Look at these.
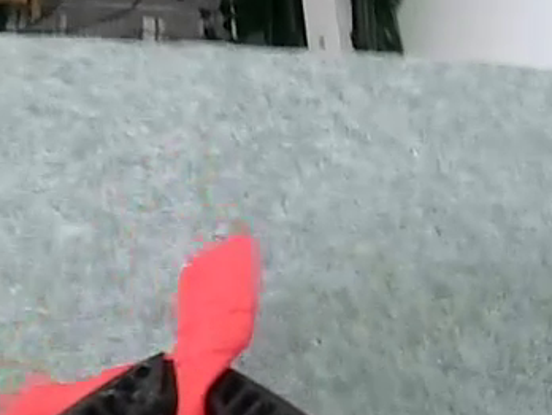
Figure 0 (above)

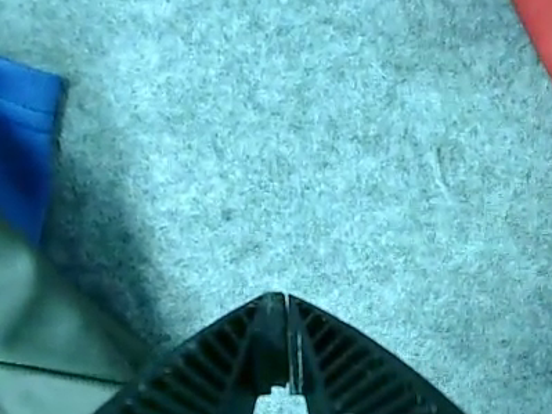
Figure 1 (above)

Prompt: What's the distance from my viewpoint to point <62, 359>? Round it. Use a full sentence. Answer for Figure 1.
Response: The estimated depth of point <62, 359> from the camera is 7 inches.

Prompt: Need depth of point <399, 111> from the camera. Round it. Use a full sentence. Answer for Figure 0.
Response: The camera sees point <399, 111> at a depth of 15 inches.

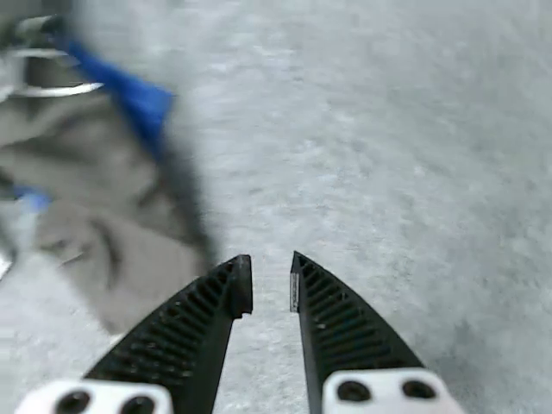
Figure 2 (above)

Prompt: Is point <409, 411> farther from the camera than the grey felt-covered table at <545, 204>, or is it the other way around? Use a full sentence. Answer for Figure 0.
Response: Out of point <409, 411> and the grey felt-covered table at <545, 204>, the one further from the camera is the grey felt-covered table at <545, 204>.

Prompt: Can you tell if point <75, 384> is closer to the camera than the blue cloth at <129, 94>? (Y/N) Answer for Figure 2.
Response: Y.

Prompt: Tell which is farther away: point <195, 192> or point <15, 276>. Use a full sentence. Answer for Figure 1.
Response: Of point <195, 192> and point <15, 276>, the more remote from the camera is point <195, 192>.

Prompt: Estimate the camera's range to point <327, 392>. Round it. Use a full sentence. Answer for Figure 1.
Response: Relative to the camera, point <327, 392> sits at a depth of 4 inches.

